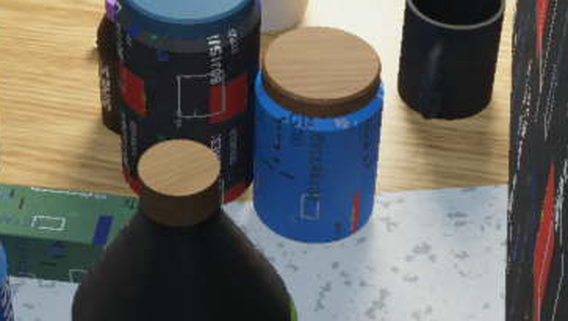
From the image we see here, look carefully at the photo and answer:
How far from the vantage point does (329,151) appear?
946mm

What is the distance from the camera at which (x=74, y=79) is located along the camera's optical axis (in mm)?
1115

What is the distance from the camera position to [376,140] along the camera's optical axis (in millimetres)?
968

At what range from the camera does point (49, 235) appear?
954 millimetres

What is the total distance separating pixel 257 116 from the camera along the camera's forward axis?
96.4cm

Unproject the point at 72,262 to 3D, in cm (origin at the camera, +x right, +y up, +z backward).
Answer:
(-12.4, -6.0, -96.4)

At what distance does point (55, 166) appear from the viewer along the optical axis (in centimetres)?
105.1

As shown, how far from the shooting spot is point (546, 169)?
0.65 meters

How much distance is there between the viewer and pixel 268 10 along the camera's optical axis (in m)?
1.14

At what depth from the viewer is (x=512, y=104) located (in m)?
0.89

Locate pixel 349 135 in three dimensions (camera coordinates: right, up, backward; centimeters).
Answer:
(3.8, 1.5, -94.2)
